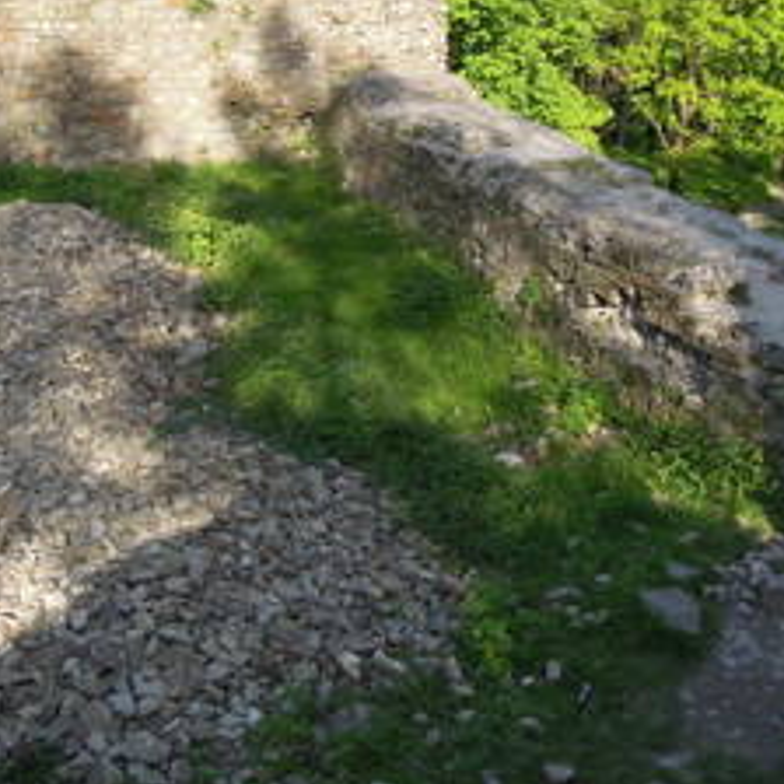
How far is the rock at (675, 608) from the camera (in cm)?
487.2
